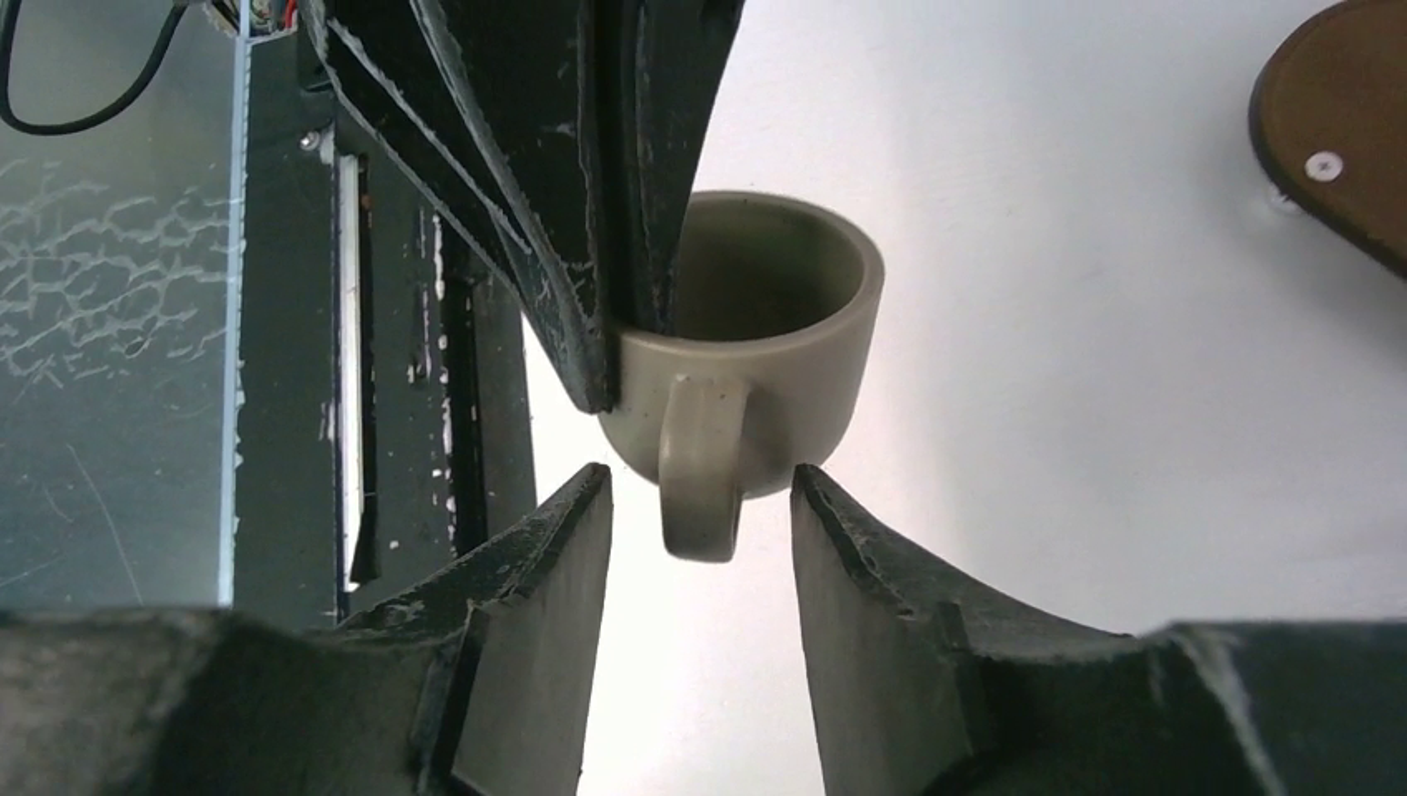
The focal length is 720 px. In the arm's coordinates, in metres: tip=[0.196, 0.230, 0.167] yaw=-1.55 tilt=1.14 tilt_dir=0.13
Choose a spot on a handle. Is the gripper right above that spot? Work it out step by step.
Handle: pixel (701, 438)
Going straight down, the gripper lands at: (701, 479)
Offset right in the image ≈ 0.006 m
Offset up in the image ≈ 0.004 m
Image right, in the arm's axes = (cos(yaw), sin(yaw)) = (cos(-1.55), sin(-1.55)) = (0.021, -1.000)
Image up, in the arm's axes = (-sin(yaw), cos(yaw)) = (1.000, 0.021)
Move = offset right × image right + offset up × image up = 0.006 × (0.021, -1.000) + 0.004 × (1.000, 0.021) = (0.004, -0.006) m
Target = tip + move = (0.196, 0.230) + (0.004, -0.006) = (0.200, 0.224) m
Distance to move = √(0.004² + (-0.006)²) = 0.007 m
Lined up (within 0.02 m)? 0.007 < 0.02, so yes
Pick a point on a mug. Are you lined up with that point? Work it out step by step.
Mug: pixel (740, 388)
Going straight down, the gripper lands at: (701, 479)
Offset right in the image ≈ 0.013 m
Offset up in the image ≈ 0.013 m
Image right, in the arm's axes = (cos(yaw), sin(yaw)) = (cos(-1.55), sin(-1.55)) = (0.021, -1.000)
Image up, in the arm's axes = (-sin(yaw), cos(yaw)) = (1.000, 0.021)
Move = offset right × image right + offset up × image up = 0.013 × (0.021, -1.000) + 0.013 × (1.000, 0.021) = (0.013, -0.013) m
Target = tip + move = (0.196, 0.230) + (0.013, -0.013) = (0.209, 0.217) m
Distance to move = √(0.013² + (-0.013)²) = 0.018 m
Lined up (within 0.02 m)? 0.018 < 0.02, so yes
